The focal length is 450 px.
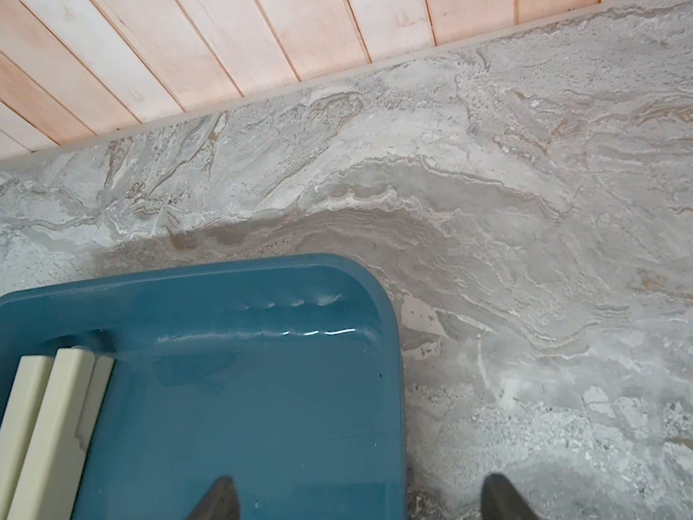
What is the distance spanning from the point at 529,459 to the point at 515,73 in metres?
0.26

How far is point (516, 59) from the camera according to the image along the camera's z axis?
353 millimetres

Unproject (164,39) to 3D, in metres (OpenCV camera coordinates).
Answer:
(-0.172, -0.196, 0.431)

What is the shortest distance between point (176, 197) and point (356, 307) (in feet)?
0.81

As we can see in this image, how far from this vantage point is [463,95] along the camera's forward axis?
35.9 cm

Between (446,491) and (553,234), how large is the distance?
16.1cm

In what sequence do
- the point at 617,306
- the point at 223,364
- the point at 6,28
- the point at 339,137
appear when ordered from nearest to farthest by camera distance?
the point at 617,306, the point at 223,364, the point at 339,137, the point at 6,28

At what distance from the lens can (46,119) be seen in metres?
0.54

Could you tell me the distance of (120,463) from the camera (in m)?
0.34

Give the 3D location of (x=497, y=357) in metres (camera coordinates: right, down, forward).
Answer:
(0.092, 0.055, 0.273)

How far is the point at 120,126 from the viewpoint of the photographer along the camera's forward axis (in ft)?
1.75

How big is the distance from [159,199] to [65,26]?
0.17 meters

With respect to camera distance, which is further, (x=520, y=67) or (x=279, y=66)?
(x=279, y=66)

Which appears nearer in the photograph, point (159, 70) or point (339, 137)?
point (339, 137)

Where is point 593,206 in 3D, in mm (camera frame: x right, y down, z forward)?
(159, -33, 284)

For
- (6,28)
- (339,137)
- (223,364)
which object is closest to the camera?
(223,364)

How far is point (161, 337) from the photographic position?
36.5cm

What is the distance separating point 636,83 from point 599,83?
23 mm

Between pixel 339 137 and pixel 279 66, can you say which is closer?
pixel 339 137

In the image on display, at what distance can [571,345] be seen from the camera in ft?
0.85

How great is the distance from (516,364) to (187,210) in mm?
315

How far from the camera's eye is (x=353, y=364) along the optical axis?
301 mm

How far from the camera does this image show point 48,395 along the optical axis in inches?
13.80
